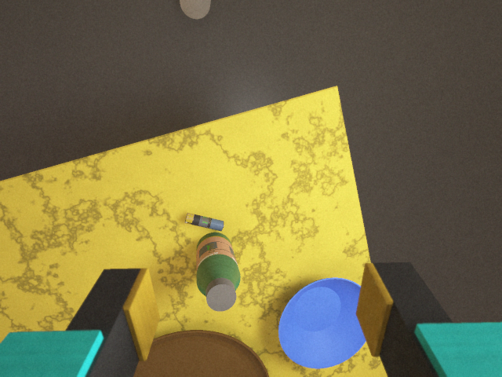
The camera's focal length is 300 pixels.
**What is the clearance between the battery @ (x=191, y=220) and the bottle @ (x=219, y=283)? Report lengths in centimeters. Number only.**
0.5

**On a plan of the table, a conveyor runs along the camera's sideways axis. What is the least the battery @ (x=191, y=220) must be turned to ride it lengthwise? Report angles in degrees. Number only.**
17

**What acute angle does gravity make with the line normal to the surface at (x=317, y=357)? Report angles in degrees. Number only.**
51

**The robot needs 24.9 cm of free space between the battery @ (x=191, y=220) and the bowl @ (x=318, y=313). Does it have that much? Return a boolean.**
false

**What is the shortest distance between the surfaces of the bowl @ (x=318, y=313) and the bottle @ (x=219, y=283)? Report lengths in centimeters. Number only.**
9.3

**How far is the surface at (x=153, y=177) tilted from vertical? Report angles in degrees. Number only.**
90

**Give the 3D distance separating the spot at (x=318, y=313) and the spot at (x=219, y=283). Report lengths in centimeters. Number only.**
23.6

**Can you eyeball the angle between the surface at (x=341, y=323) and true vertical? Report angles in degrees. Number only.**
47

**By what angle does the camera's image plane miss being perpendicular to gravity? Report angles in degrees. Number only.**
16

